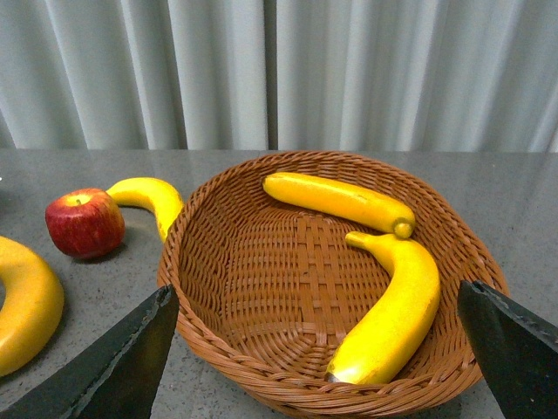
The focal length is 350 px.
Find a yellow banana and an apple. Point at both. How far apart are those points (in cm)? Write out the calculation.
Yellow banana: pixel (359, 204), depth ≈ 36.7 cm
Apple: pixel (84, 220), depth ≈ 33.2 cm
Gap across the image ≈ 27.3 cm
Depth gap = 36.7 - 33.2 = 3.5 cm
Straight-line distance = sqrt(gap across the image^2 + depth gap^2) = sqrt(27.3^2 + 3.5^2) = 27.5 cm
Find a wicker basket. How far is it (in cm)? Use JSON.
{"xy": [264, 272], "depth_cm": 32.4}
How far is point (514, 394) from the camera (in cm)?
8.0
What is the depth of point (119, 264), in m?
0.354
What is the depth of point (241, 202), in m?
0.401
